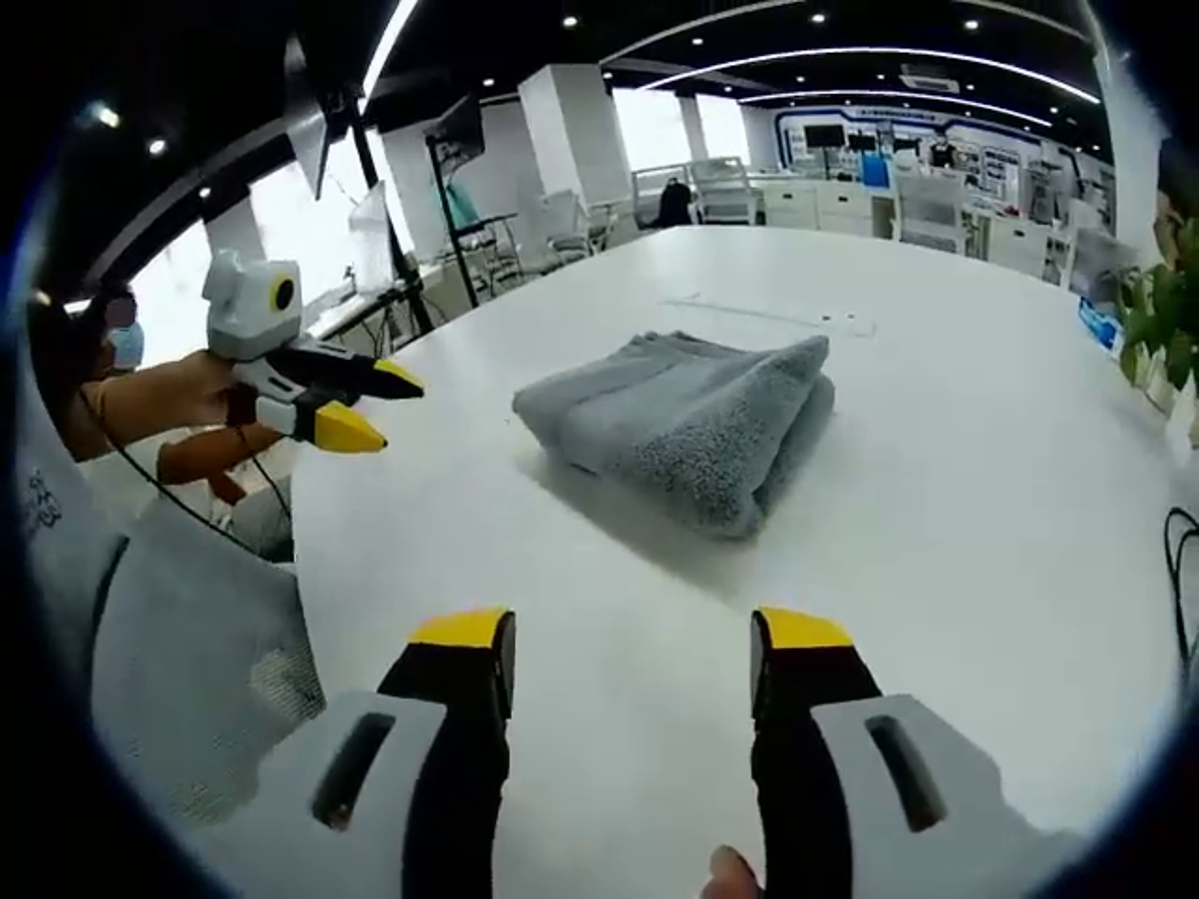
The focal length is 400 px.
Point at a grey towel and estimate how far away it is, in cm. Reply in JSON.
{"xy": [701, 426], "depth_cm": 21.1}
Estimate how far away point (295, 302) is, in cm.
20.8
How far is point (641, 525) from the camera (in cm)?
24.1
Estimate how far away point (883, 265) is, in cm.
55.7
